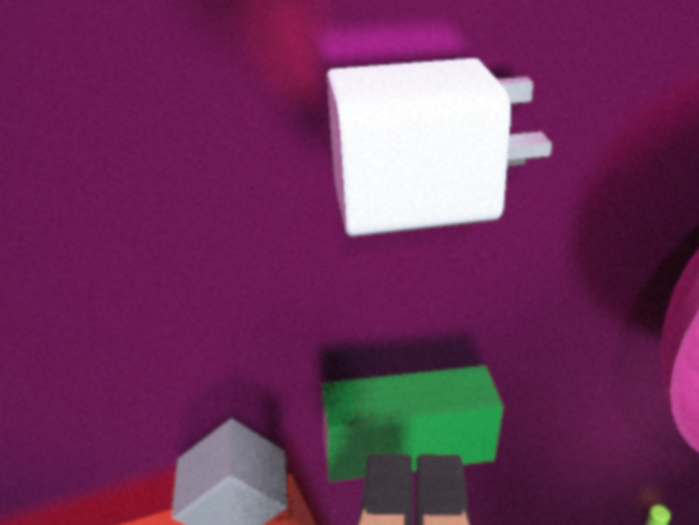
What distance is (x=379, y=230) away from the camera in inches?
7.78

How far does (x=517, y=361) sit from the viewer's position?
28.7 cm

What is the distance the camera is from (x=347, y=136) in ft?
0.585

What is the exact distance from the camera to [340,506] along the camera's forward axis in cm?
32.4

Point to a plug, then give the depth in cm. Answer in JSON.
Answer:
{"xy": [424, 143], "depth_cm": 18.2}

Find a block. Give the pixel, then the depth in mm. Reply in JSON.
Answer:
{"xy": [409, 419], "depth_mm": 263}

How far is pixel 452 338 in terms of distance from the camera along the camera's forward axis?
10.80 inches

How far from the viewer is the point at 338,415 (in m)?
0.264

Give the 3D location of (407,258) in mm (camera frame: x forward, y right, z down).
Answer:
(249, 22, -2)

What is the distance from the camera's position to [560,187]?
24.0cm

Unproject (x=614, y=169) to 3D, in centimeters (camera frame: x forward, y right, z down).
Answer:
(23.8, 9.6, -3.4)

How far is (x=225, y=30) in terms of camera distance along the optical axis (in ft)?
0.640
